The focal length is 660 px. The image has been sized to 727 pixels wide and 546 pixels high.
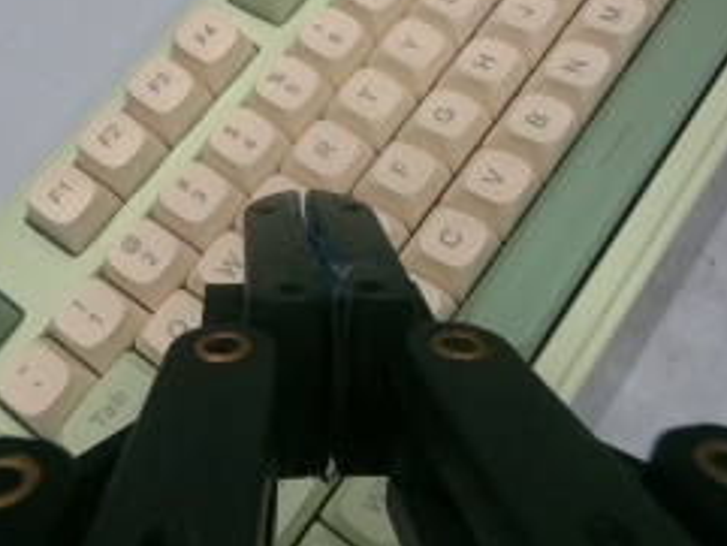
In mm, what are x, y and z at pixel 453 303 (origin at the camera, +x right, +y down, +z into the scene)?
(19, 7, 149)

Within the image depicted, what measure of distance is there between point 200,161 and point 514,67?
0.082m

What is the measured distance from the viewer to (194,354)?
7.5 cm

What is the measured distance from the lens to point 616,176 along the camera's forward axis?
0.516 ft

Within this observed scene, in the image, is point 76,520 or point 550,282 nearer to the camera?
point 76,520

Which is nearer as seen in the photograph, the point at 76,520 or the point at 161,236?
the point at 76,520

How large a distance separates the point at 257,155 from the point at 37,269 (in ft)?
0.204

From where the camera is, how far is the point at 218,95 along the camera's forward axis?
0.567 feet

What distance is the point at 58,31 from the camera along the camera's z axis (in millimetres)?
228

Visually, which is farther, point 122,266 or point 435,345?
point 122,266

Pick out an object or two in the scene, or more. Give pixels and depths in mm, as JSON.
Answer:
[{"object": "keyboard", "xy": [475, 95], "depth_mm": 170}]

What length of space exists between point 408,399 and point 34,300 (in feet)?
0.366

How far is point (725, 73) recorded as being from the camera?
177 millimetres

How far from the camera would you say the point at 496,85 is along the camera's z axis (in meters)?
0.168

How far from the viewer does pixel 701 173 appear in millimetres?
167

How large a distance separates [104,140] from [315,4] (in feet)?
0.235

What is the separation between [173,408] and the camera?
0.066m

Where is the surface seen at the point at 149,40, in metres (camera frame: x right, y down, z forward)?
(-0.075, -0.082, 0.223)
